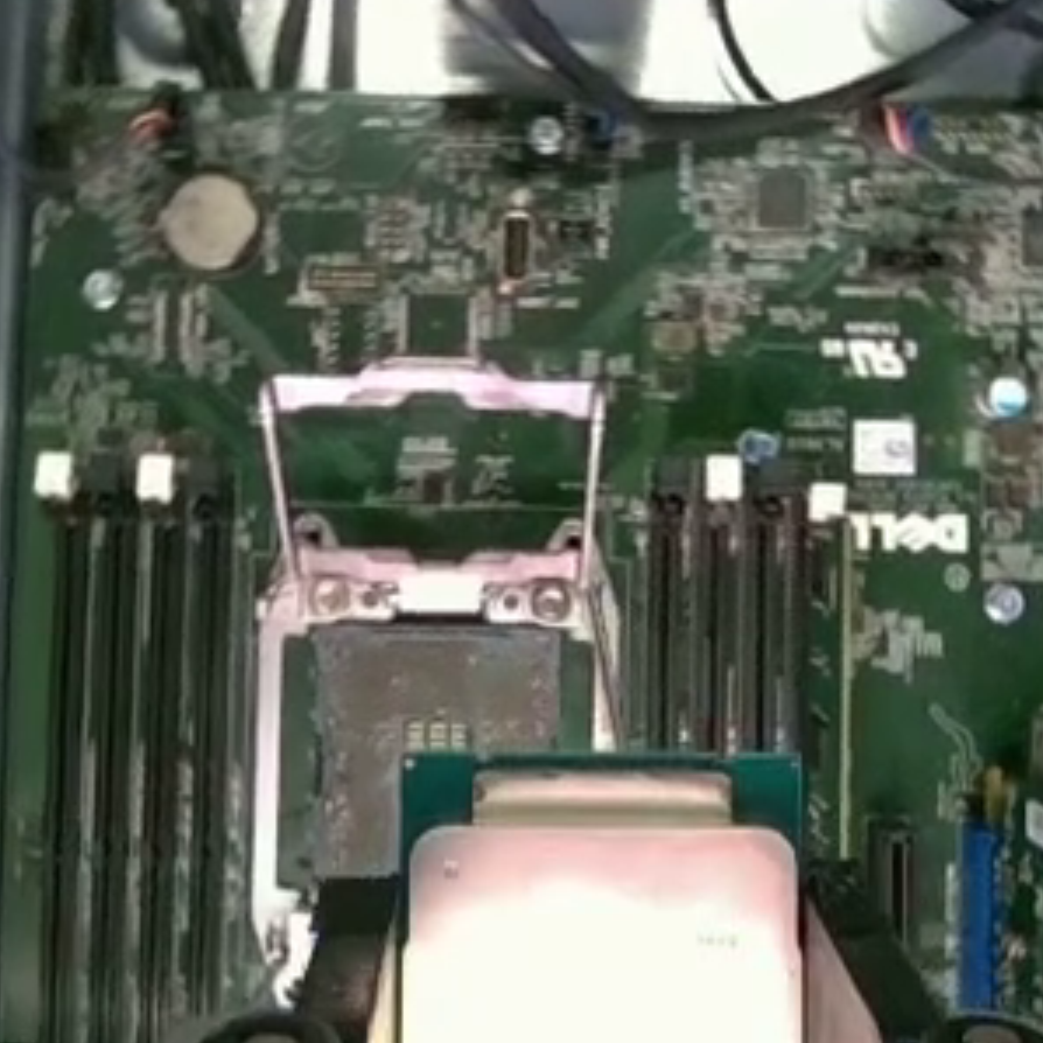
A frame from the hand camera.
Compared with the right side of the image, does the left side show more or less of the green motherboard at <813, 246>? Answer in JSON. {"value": "less"}
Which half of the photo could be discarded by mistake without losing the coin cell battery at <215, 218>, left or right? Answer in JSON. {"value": "right"}
